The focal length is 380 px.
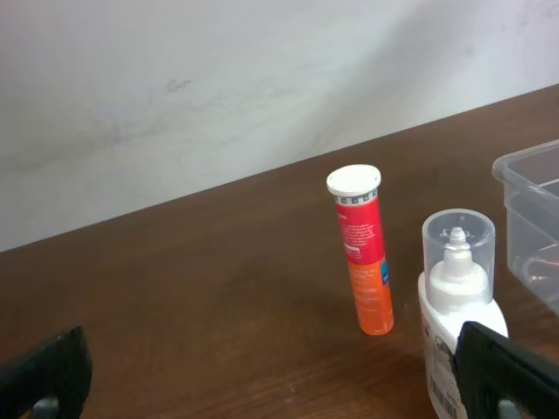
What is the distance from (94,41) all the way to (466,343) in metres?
0.576

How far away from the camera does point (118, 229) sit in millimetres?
587

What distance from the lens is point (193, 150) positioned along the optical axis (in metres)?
0.598

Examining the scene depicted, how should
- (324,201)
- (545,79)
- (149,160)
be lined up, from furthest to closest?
1. (545,79)
2. (149,160)
3. (324,201)

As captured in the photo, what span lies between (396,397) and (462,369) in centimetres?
18.9

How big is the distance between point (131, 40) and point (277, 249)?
354 millimetres

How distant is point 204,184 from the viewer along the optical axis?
0.626m

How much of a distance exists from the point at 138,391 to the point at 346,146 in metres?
0.478

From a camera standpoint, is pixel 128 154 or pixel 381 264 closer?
pixel 381 264

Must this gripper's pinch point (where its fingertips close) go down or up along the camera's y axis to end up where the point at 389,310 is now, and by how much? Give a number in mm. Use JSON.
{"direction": "down", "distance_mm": 45}

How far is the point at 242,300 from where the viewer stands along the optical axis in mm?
378

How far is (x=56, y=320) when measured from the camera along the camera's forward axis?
425mm

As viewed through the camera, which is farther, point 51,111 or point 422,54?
point 422,54

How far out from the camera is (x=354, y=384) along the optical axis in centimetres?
27.1

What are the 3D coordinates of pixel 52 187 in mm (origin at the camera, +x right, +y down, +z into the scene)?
(-355, -34, 585)

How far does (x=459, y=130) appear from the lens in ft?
1.923

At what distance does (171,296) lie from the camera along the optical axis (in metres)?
0.412

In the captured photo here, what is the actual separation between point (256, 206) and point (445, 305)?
377 mm

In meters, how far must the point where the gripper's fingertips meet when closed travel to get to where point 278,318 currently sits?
0.259

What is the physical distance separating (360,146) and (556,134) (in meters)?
0.267

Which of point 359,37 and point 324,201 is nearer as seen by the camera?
point 324,201

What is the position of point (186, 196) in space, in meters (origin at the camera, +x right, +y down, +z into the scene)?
(-0.155, -0.022, 0.632)

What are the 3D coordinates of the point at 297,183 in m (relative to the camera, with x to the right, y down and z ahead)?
(0.027, -0.039, 0.571)

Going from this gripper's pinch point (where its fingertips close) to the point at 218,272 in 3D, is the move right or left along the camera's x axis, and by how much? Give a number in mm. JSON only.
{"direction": "left", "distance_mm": 67}

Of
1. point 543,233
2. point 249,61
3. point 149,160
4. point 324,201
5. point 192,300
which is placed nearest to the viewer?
point 543,233

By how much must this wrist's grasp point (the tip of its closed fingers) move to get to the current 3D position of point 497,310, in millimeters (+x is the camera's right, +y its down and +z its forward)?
(111, 16, 93)

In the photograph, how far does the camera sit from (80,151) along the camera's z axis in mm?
570
